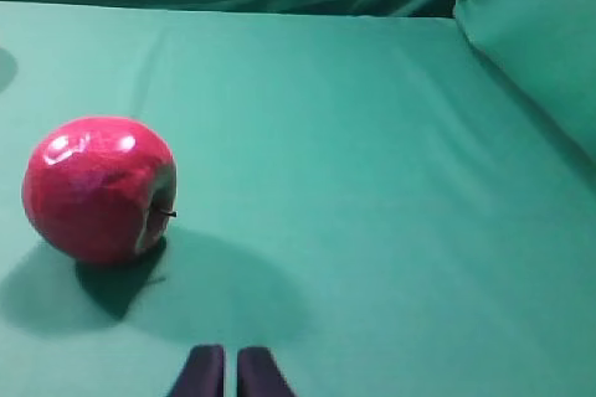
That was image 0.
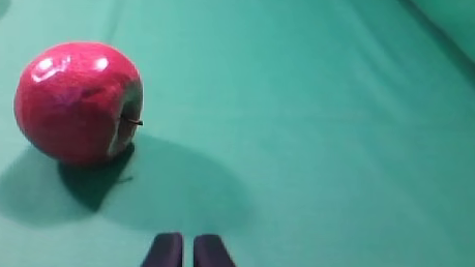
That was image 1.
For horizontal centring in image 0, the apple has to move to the right.
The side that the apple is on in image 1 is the left.
